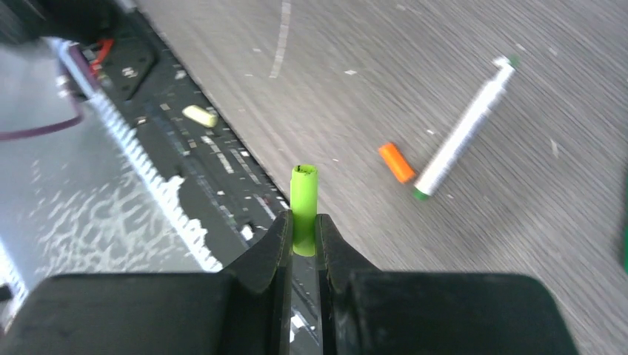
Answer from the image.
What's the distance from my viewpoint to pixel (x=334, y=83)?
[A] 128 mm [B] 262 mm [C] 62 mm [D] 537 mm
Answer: [B] 262 mm
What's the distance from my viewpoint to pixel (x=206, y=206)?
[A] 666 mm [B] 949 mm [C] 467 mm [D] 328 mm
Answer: [D] 328 mm
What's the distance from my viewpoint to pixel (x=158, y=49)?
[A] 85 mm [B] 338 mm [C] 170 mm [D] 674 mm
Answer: [B] 338 mm
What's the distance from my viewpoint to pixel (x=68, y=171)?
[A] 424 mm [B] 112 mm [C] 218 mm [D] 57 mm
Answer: [A] 424 mm
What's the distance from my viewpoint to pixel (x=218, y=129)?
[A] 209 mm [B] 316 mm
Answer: [B] 316 mm
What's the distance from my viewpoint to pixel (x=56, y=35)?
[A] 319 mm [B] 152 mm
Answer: [A] 319 mm
